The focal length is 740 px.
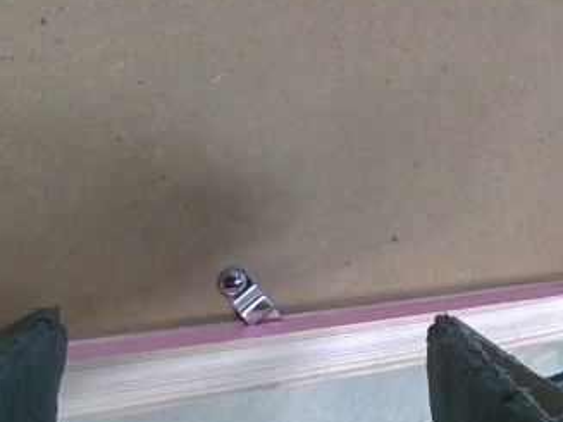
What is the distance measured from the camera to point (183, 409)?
19.8 cm

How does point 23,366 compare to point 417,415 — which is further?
point 417,415

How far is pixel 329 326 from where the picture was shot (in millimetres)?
188

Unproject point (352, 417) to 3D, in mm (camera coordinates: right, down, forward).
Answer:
(21, 63, 224)

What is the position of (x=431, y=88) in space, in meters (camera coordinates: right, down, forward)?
(0.038, -0.031, 0.189)

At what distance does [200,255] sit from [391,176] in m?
0.05

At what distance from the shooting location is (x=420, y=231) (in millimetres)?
202

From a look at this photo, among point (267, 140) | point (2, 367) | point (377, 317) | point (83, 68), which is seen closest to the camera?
point (2, 367)

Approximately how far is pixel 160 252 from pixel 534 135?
112 mm

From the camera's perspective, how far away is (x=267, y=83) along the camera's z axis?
169 millimetres

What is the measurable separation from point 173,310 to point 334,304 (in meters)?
0.04

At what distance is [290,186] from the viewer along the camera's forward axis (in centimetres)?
17.9

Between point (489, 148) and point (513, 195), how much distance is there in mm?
18

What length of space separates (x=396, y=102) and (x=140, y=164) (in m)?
0.07

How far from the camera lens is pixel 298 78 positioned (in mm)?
172

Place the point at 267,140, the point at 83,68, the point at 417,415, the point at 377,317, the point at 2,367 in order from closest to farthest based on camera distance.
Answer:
the point at 2,367
the point at 83,68
the point at 267,140
the point at 377,317
the point at 417,415

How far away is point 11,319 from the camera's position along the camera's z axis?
0.518ft

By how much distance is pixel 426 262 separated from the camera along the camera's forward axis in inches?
8.07

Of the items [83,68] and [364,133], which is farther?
[364,133]

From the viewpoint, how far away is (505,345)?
0.21m

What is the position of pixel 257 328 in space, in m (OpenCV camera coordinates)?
(-0.006, 0.029, 0.183)

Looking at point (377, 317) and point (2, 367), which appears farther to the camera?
point (377, 317)

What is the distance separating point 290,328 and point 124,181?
0.184 ft
